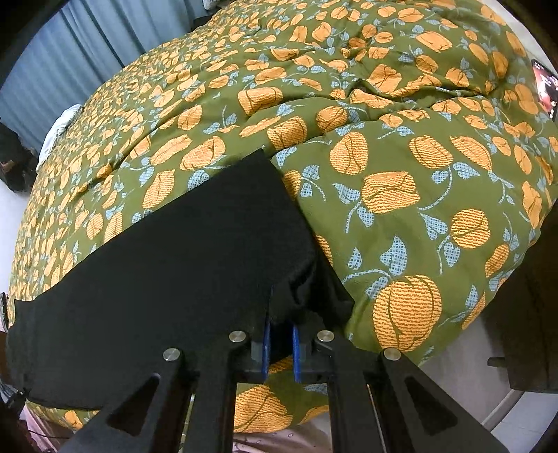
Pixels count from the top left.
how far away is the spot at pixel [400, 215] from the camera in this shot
12.2 cm
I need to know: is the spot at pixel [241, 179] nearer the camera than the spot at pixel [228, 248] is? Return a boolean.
false
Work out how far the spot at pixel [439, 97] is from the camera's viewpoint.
16.1 cm
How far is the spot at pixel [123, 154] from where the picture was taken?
24.3 cm
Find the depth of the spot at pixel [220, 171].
15.8 cm
